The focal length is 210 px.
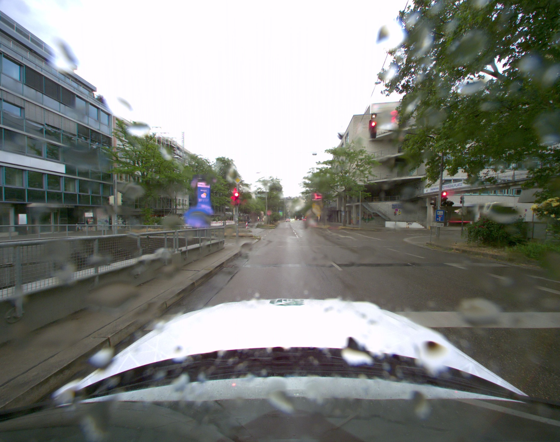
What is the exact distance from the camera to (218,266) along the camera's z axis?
668 cm

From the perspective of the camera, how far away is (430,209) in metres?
30.8

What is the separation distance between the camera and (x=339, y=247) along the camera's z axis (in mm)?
12059

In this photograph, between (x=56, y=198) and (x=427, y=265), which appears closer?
(x=427, y=265)

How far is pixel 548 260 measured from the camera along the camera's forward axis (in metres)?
6.58

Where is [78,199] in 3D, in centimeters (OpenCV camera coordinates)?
(-2338, -233, 2383)

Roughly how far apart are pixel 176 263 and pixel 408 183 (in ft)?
150

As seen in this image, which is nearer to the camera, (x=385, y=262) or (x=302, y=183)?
(x=385, y=262)

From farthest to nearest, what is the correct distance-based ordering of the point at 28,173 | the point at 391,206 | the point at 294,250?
the point at 391,206 > the point at 28,173 > the point at 294,250

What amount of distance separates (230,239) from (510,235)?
16852 mm

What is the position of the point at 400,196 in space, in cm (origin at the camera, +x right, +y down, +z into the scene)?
(2124, -420, 3830)

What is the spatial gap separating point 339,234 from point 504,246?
45.3 ft

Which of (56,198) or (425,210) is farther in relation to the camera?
(425,210)

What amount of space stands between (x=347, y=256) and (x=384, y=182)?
1460 inches

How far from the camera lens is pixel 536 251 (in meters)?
7.02

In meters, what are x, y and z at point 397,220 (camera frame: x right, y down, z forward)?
(19.72, 0.14, 36.36)

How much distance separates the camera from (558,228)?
22.8ft

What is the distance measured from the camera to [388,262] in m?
7.32

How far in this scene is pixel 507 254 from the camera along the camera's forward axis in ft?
25.7

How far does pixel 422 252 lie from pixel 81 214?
3596cm

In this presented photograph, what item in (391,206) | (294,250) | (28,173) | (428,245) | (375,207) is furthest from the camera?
(375,207)

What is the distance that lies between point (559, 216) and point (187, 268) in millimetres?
11850

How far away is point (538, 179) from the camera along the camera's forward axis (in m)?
13.7
